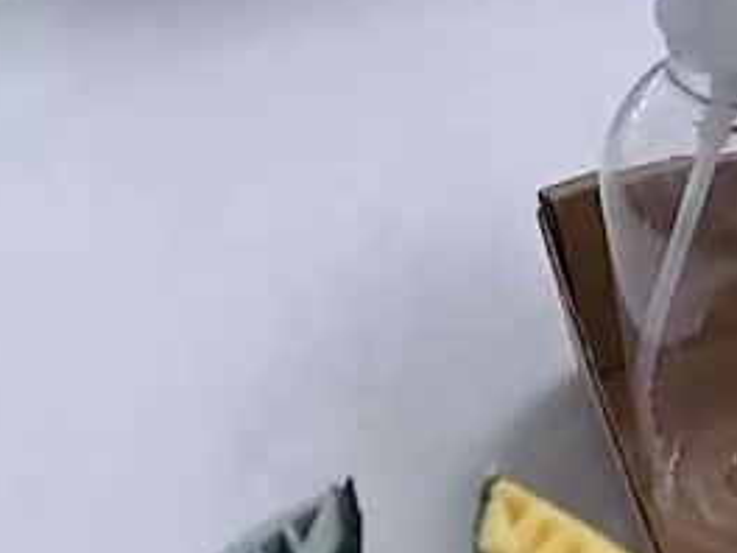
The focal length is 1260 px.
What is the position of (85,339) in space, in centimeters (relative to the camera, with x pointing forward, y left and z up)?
(30.4, 6.7, -1.5)

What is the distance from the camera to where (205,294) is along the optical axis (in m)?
0.304

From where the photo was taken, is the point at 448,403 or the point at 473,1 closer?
the point at 448,403

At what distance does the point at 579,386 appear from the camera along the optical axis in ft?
0.845

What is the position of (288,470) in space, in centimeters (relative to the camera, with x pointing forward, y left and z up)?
(26.3, 1.6, -4.0)

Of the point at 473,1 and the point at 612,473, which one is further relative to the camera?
the point at 473,1

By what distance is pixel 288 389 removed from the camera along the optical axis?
0.910 feet

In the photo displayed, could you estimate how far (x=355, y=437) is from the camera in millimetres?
264

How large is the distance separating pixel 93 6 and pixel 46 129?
55mm

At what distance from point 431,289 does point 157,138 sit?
0.102m

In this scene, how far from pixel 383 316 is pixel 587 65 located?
9.2 cm

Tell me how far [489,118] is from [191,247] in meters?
0.082

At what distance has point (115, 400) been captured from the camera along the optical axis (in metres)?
0.289

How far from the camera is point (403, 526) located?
246 mm

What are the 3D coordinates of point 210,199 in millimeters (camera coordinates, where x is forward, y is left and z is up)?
(326, 40, 20)

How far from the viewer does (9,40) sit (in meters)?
0.398

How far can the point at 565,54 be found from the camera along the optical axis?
32.9 cm

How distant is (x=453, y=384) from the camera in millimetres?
267

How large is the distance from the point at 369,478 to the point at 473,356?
36 millimetres

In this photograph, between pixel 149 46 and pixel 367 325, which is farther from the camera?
pixel 149 46

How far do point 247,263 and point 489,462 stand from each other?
8.7cm
